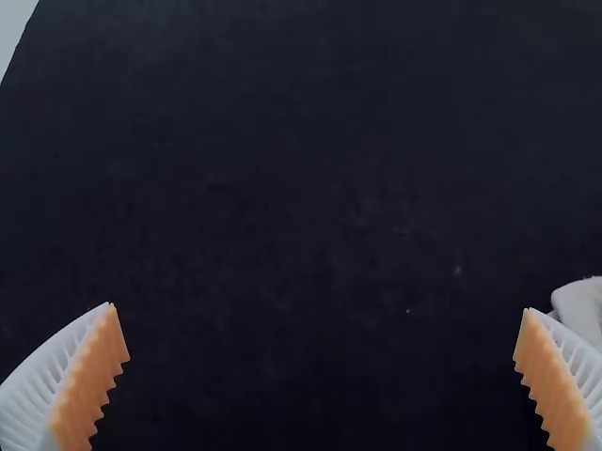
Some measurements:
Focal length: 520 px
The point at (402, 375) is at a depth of 22 centimetres.
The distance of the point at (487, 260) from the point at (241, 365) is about 13 centimetres.
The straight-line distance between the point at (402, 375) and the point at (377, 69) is 22 centimetres.
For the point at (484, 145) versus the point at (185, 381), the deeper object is the point at (484, 145).
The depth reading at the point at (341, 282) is 25 centimetres.
